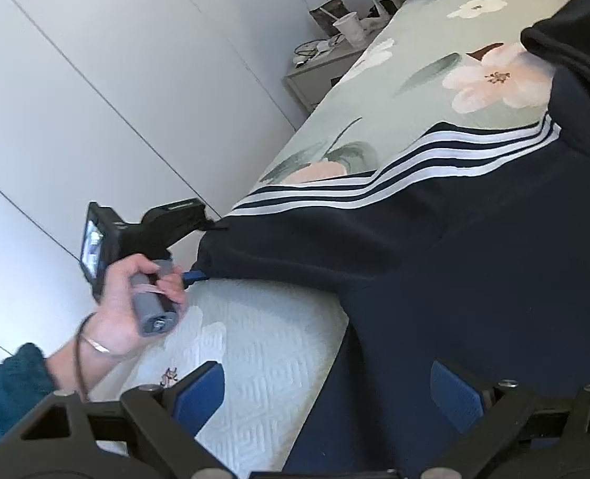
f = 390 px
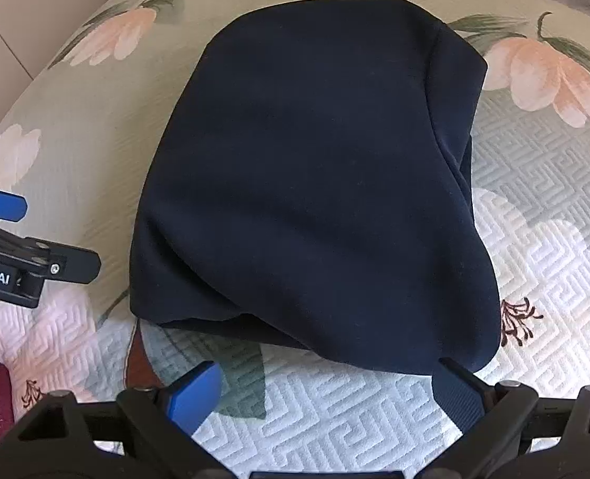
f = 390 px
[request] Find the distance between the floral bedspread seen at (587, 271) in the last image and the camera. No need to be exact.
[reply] Estimated at 24 cm.
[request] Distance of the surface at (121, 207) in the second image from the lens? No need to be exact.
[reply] Depth: 32 cm.
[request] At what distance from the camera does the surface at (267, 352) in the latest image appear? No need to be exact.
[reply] Depth: 25 cm.
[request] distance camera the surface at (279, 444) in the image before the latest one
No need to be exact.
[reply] Somewhere near 30 cm.
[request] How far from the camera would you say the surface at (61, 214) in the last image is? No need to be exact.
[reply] Roughly 34 cm from the viewpoint.
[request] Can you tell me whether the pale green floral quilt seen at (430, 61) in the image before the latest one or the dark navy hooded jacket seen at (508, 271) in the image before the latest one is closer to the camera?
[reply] I'd say the dark navy hooded jacket.
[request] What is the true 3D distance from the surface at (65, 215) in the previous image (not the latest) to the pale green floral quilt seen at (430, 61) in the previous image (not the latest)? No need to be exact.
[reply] Straight line: 102 cm.
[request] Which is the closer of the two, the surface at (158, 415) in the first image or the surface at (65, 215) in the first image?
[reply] Closer: the surface at (158, 415) in the first image
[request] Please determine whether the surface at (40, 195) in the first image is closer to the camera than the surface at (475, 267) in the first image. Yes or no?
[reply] No.
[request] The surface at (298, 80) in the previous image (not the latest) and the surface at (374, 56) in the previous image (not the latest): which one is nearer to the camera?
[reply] That's the surface at (374, 56) in the previous image (not the latest).
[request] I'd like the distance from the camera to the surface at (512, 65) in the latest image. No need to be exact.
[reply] It's roughly 35 cm from the lens.
